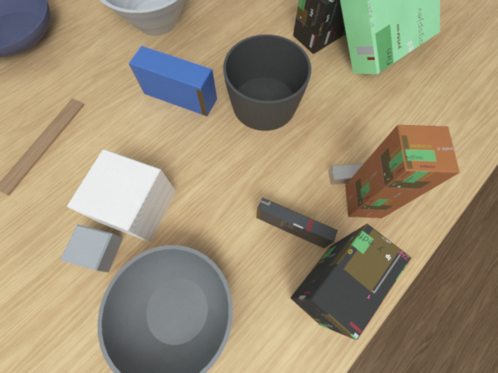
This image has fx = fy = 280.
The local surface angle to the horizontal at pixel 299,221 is 1°.
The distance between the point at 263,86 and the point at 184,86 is 0.091 m.
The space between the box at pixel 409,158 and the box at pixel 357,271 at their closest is 0.033 m.
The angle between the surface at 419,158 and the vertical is 90°.
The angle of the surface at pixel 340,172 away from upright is 90°.
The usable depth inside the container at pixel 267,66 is 0.050 m.
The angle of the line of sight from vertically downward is 21°.
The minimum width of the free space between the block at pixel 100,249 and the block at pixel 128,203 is 0.005 m.
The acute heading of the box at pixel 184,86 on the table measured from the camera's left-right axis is 23°.
